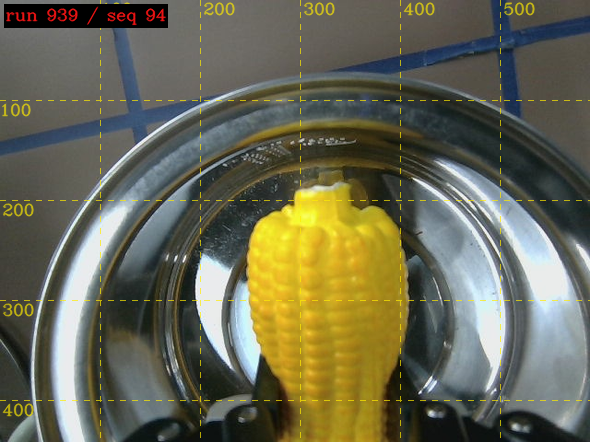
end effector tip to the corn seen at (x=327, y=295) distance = 52 mm
